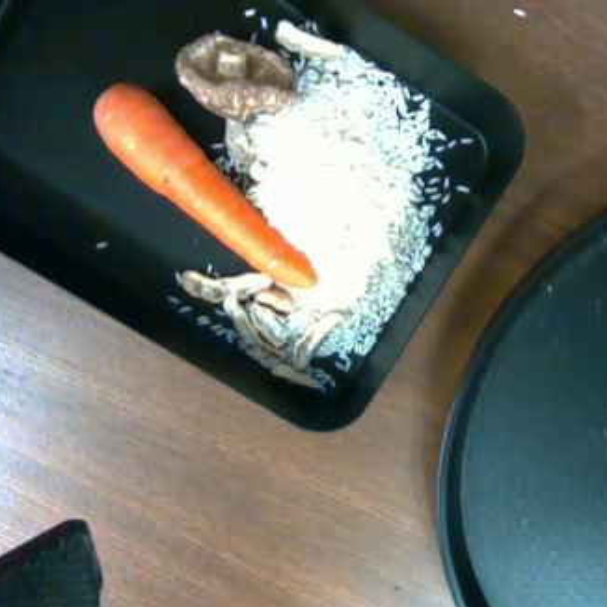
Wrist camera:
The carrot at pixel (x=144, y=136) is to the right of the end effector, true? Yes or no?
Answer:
No
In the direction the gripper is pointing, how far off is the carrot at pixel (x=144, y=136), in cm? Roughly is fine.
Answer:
About 23 cm, forward only.
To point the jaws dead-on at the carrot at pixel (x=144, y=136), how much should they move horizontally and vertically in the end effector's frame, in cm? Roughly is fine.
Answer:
Move the gripper 12 cm to the left and 3 cm up.
